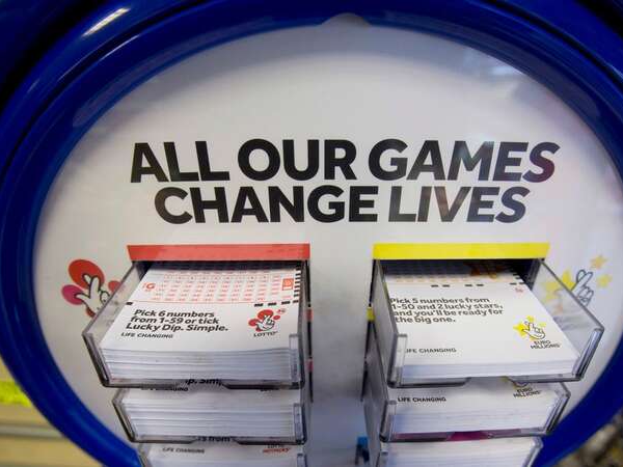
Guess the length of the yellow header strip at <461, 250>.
About 8.6 centimetres.
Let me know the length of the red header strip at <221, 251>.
About 8.8 centimetres.
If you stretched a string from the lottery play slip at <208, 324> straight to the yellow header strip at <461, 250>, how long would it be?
About 12.6 centimetres.
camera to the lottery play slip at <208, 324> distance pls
About 23.0 centimetres.
